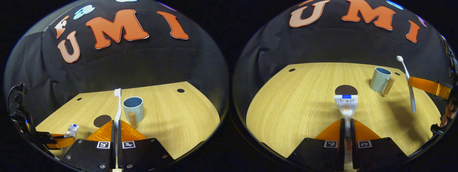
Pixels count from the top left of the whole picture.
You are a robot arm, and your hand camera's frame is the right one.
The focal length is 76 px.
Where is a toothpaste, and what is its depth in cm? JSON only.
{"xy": [346, 105], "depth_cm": 14.2}
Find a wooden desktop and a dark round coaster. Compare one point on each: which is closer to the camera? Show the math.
Wooden desktop: pixel (289, 105), depth ≈ 23.4 cm
Dark round coaster: pixel (346, 90), depth ≈ 34.2 cm
Compare the depths: 23.4 < 34.2
Closer: wooden desktop
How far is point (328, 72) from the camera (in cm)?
47.8
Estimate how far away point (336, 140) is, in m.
0.067
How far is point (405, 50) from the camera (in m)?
0.457
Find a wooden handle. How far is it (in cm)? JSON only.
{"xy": [388, 86], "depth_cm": 27.4}
